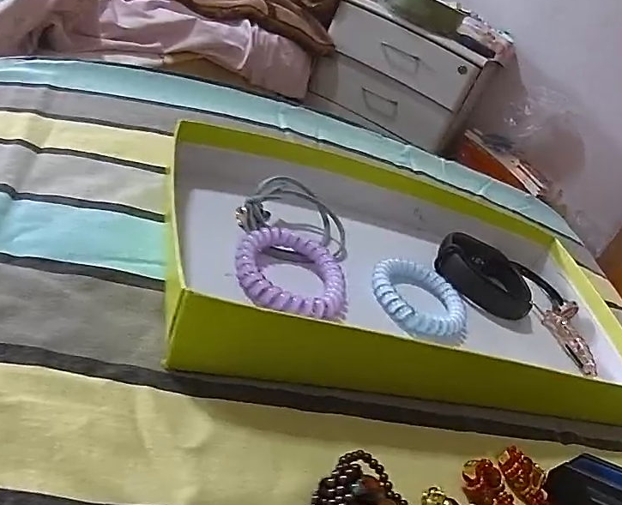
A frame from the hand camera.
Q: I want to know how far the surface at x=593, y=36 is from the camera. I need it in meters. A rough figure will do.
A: 1.44 m
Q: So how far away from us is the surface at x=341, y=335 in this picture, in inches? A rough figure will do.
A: 7 in
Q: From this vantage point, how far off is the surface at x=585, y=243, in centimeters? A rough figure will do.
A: 165 cm
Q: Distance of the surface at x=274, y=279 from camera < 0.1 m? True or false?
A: false
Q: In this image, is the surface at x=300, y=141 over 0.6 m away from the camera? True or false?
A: false
